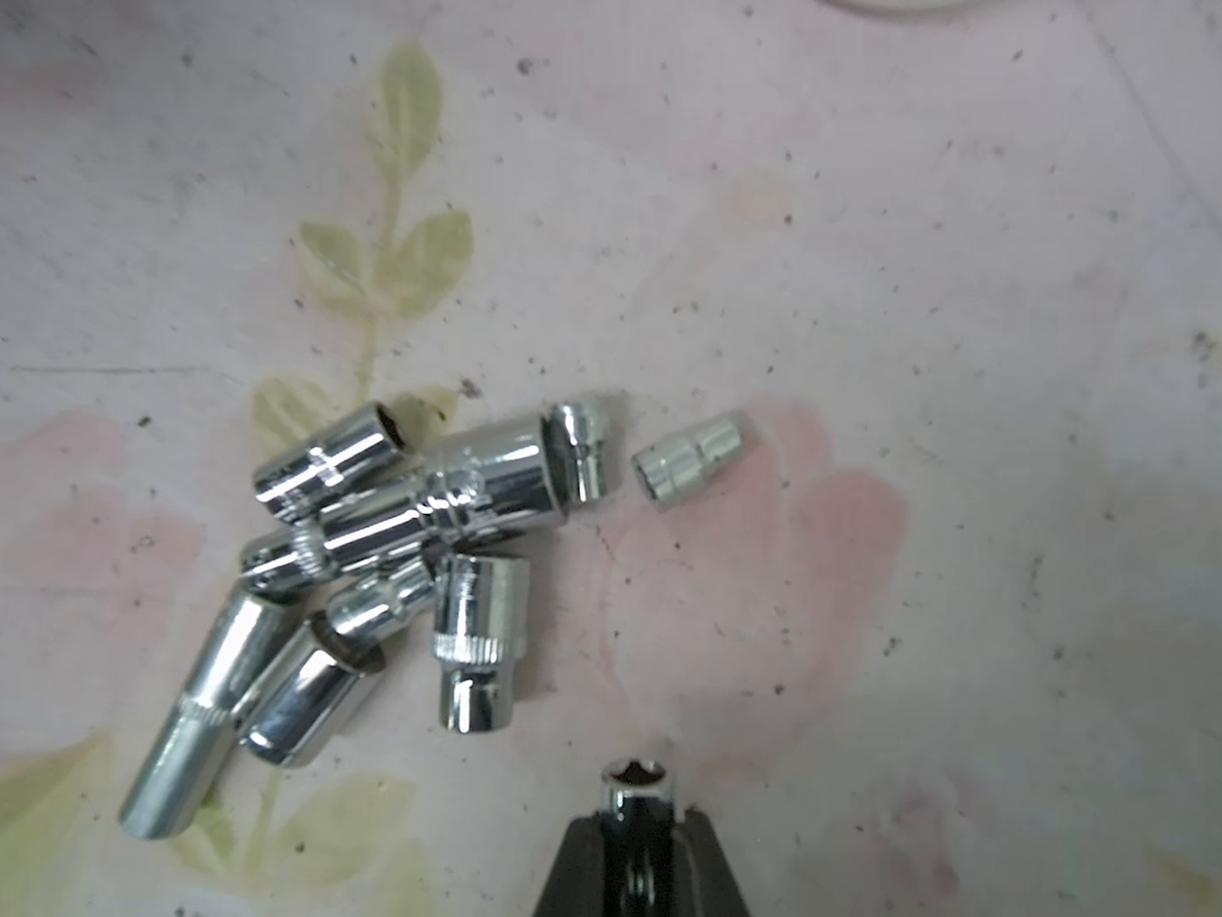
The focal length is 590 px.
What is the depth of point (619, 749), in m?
0.114
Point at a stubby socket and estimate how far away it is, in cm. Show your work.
Pixel: (479, 641)
Edge pixels: (476, 732), (482, 556)
Size in pixels = sqrt((482 - 476)**2 + (732 - 556)**2) = 176 px
Actual size ~ 3.0 cm
Distance = focal length * actual size / size in pixels = 590 * 3.0 / 176 = 10.1 cm
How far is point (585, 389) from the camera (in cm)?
11.7
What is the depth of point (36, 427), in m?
0.119
